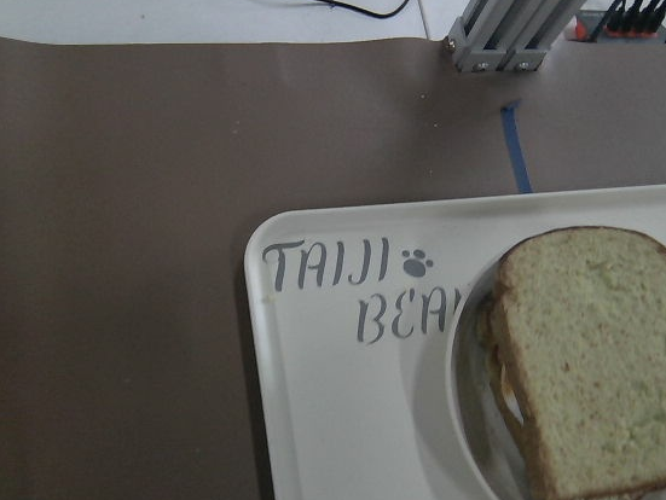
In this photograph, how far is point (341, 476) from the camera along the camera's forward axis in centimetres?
32.0

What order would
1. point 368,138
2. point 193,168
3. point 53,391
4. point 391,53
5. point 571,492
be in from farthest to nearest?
point 391,53 > point 368,138 > point 193,168 > point 53,391 > point 571,492

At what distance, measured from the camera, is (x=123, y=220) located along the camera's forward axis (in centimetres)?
35.2

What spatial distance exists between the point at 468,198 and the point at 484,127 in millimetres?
63

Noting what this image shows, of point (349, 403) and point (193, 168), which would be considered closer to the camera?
point (349, 403)

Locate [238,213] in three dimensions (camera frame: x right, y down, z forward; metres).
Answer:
(-0.061, -0.024, 0.364)

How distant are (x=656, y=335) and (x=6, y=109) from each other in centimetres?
42.2

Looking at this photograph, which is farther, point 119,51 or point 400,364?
point 119,51

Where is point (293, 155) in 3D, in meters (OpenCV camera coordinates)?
(-0.027, -0.064, 0.383)

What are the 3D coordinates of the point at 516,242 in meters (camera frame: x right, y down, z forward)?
(0.125, -0.005, 0.384)

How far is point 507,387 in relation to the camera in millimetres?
323

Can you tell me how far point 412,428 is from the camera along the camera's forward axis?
1.096ft

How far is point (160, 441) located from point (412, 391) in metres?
0.150

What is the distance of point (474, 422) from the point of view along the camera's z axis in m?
0.340

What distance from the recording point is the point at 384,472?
32.4 centimetres

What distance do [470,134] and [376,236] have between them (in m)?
0.109

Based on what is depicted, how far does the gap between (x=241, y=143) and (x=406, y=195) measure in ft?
0.387

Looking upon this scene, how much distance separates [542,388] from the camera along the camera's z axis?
1.004 ft

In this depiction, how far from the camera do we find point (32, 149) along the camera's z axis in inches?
14.07

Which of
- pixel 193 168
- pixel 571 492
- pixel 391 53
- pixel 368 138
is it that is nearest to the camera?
pixel 571 492

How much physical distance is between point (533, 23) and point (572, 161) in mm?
102

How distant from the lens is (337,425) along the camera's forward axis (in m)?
0.329

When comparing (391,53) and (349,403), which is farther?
(391,53)
